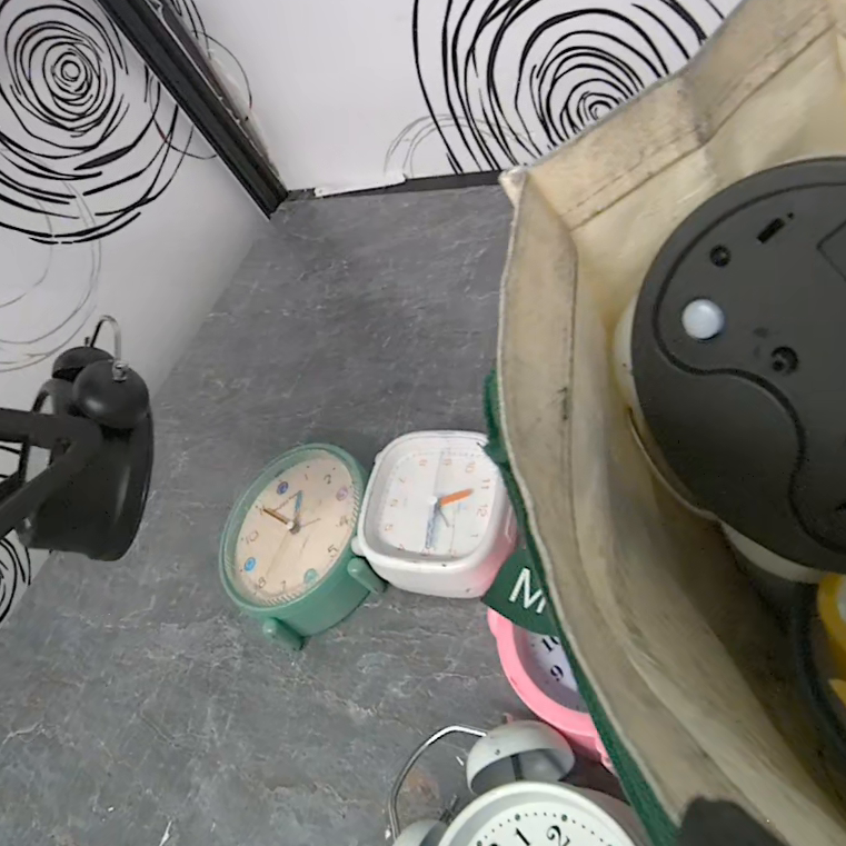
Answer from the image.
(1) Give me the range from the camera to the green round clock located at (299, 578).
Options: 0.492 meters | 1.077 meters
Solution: 0.492 meters
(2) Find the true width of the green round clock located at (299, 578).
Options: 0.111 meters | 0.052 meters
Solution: 0.111 meters
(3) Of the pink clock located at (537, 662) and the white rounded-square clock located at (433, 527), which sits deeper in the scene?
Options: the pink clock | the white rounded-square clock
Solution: the white rounded-square clock
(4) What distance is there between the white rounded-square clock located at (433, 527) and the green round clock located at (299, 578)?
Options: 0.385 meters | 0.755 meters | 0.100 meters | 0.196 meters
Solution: 0.100 meters
